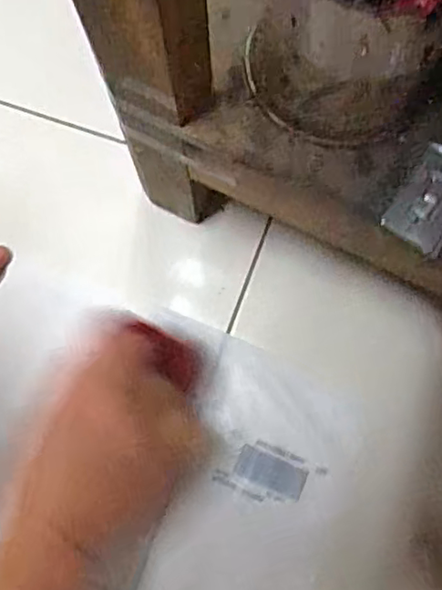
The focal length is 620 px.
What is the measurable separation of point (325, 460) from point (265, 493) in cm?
4.7

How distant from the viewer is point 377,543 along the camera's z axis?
0.408m

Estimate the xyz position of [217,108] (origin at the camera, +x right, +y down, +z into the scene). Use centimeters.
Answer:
(-0.2, -9.9, 33.1)

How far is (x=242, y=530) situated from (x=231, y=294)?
0.164 m

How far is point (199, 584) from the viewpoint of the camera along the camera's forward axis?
1.311 ft

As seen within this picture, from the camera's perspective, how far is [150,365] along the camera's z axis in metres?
0.368

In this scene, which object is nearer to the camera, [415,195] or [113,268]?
[415,195]

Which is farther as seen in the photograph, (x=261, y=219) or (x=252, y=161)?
(x=261, y=219)

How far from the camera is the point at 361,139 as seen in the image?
327 millimetres

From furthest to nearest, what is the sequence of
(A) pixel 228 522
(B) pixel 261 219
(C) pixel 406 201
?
1. (B) pixel 261 219
2. (A) pixel 228 522
3. (C) pixel 406 201

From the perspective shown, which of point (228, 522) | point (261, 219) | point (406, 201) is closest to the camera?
point (406, 201)

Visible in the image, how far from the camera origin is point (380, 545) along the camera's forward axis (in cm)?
40.7

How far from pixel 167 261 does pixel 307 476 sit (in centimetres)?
18.5

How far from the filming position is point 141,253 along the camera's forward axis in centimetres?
47.3

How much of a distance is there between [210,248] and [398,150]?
175mm

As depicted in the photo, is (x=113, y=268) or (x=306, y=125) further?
(x=113, y=268)

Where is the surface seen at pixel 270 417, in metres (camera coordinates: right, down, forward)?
(0.034, 0.084, 0.428)

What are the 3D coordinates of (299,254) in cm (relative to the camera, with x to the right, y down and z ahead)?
(5.7, -2.9, 45.4)

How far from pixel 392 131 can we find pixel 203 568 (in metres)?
0.292

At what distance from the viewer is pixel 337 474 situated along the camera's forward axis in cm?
42.0

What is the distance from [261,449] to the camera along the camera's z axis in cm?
42.4

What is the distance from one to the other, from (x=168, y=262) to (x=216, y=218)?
0.160 feet

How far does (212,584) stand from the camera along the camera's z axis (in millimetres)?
400
